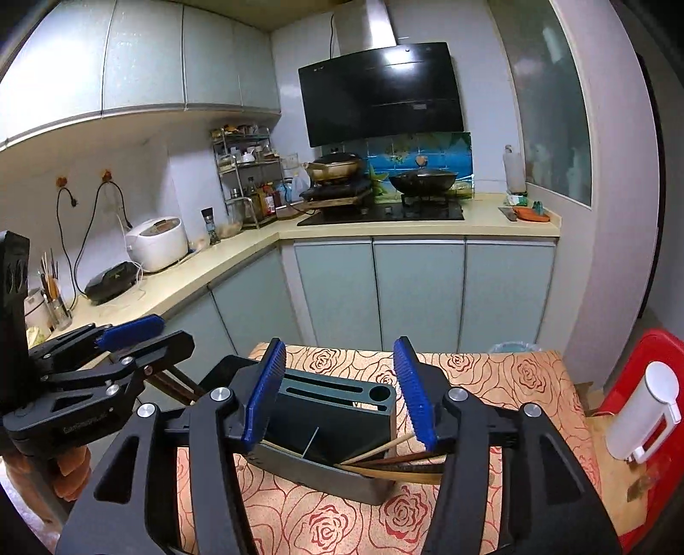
1. Which has the lower depth value, the chopsticks @ (397, 462) or pixel (233, 418)? Reply in plain English.
That's pixel (233, 418).
2. What's the length of the vector from pixel (338, 226) to pixel (451, 243)? Reply in plain English.
Somewhere around 46.0 centimetres.
3. Check which of pixel (356, 241) and the holder @ (334, 431) is farther from the camera. Reply in plain English.
Pixel (356, 241) lies farther out.
4. Okay, pixel (402, 312) versus pixel (451, 243): which one's closer to the camera? Reply in plain English.
Going with pixel (451, 243).
5. depth of pixel (220, 333)
Reply in plain English.
Around 88.3 centimetres.
6. Checking: how far is pixel (338, 226) from my camera right now? Reply in plain English.
Approximately 107.7 centimetres.
7. depth from camera for pixel (377, 254)
Reply in plain English.
The camera is 104.8 centimetres from pixel (377, 254).
